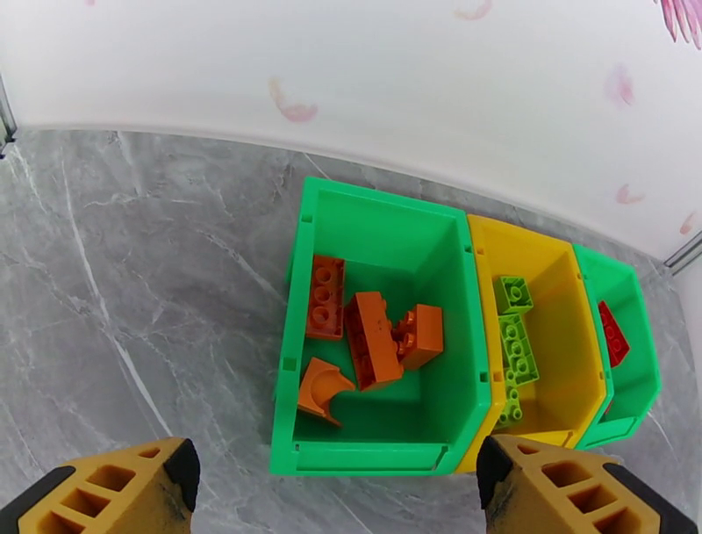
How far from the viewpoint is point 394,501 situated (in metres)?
0.223

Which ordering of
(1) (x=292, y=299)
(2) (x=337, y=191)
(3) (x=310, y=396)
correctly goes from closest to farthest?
(1) (x=292, y=299), (3) (x=310, y=396), (2) (x=337, y=191)

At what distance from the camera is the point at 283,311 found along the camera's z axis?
0.893 feet

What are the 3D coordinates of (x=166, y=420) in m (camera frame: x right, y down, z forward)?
(-0.117, 0.096, 0.213)

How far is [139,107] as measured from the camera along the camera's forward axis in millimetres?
322

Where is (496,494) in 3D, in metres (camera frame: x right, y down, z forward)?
(0.041, 0.056, 0.076)

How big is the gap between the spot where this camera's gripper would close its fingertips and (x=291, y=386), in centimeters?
8.6

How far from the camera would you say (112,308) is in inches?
9.33

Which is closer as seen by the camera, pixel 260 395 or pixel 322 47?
pixel 260 395

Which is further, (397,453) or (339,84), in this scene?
(339,84)

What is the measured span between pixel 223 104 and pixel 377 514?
0.392 metres

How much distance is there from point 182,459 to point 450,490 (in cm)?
23.0

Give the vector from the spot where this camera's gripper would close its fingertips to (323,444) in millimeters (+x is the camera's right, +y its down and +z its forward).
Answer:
(-12, 46, 102)

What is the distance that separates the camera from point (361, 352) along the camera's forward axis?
0.250 m

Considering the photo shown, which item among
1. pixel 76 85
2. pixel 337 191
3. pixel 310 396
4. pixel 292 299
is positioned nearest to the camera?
pixel 292 299

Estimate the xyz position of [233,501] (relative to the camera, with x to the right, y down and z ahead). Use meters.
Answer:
(-0.070, 0.147, 0.199)

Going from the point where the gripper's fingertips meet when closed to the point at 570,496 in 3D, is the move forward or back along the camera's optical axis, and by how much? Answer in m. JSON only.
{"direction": "back", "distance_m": 0.037}

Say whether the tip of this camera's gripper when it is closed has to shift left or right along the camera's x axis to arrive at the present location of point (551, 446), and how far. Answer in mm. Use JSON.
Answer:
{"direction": "right", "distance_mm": 52}

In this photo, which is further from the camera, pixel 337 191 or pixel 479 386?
pixel 337 191

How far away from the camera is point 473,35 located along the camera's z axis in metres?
0.256

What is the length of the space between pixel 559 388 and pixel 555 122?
27.9 cm

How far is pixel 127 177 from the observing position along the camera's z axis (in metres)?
0.292

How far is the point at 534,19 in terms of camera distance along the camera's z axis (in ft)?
0.747

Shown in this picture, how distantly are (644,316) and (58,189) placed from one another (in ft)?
1.991

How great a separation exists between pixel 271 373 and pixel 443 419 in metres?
0.122

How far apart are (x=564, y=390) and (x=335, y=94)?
34.3 cm

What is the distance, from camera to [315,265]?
0.915ft
